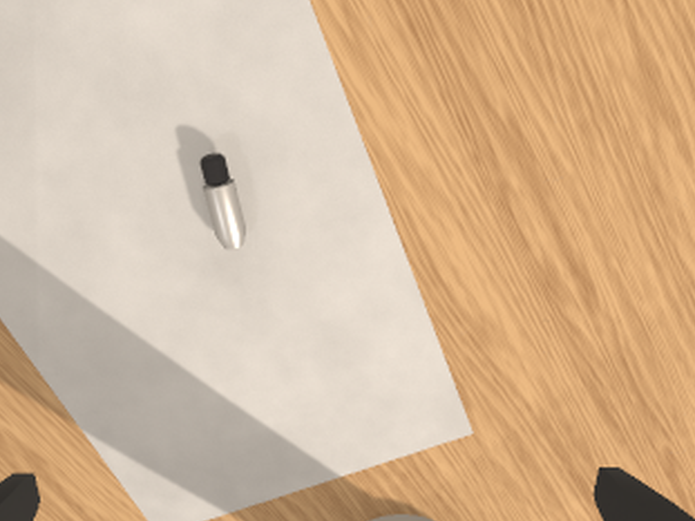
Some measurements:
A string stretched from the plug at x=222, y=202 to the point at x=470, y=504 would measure 0.259 meters.
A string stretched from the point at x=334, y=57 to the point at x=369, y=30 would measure 0.020 meters.
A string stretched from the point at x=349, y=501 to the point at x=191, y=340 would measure 0.154 meters.
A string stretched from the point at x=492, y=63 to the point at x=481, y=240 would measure 0.088 meters.
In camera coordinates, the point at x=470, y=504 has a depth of 0.399 meters.
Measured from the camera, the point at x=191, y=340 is 0.340 meters away.
